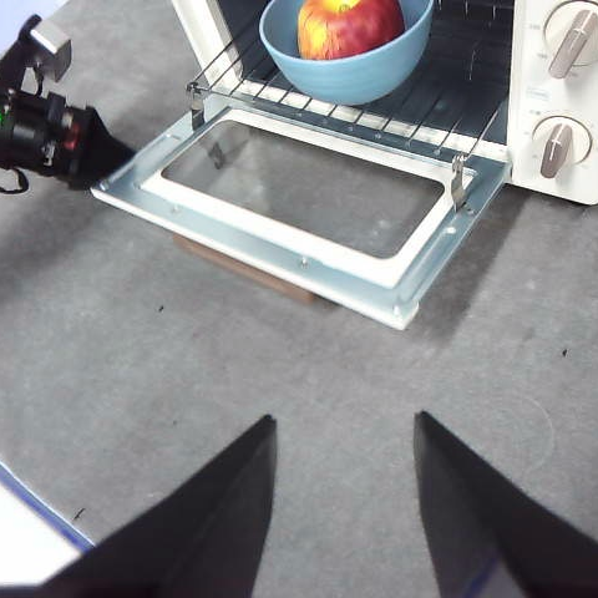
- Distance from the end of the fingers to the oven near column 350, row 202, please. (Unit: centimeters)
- 37.1cm
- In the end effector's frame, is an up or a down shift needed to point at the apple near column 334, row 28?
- up
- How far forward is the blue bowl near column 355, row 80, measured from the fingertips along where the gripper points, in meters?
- 0.288m
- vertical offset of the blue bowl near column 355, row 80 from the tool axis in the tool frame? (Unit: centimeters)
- up: 7.1cm
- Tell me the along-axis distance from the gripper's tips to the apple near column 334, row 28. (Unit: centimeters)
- 29.7cm
